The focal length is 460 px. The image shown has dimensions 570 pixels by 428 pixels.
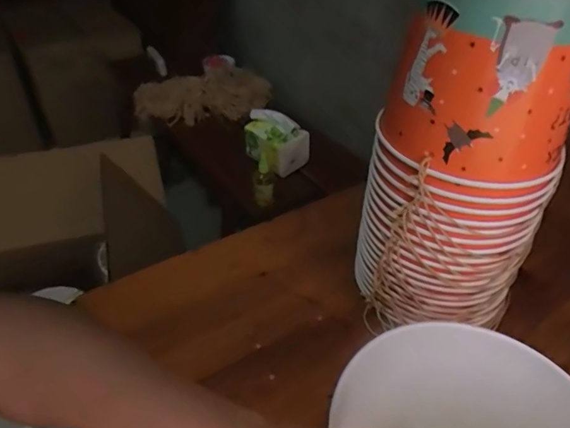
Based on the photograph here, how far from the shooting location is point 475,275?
1.375ft

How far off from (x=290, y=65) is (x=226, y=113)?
31.2 cm

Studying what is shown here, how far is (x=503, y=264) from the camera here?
1.384 feet

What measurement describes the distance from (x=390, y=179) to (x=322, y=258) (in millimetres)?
184

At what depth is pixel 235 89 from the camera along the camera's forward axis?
1248mm

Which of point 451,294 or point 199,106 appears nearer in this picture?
point 451,294

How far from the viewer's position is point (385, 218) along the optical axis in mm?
427

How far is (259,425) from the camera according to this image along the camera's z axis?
218 mm

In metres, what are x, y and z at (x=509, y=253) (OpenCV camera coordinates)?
(0.204, 0.036, 0.414)

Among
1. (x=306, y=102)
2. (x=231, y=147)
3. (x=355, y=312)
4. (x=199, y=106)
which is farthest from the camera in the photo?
(x=306, y=102)

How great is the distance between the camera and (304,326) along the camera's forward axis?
48.5 centimetres

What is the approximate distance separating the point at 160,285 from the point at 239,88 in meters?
0.837

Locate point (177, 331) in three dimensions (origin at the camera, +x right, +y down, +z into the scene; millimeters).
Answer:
(-112, 122, 475)

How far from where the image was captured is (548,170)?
369mm

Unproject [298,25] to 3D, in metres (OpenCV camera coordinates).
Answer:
(0.039, -0.557, 1.351)

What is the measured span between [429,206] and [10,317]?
317 mm

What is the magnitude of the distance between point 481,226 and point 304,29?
113.2cm

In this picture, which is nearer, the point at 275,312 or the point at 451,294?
the point at 451,294

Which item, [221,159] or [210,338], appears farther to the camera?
[221,159]

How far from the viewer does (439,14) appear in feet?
1.082

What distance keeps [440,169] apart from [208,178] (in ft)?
3.842

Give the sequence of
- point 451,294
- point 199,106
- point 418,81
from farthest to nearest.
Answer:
point 199,106
point 451,294
point 418,81

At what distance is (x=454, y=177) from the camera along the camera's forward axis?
363 millimetres
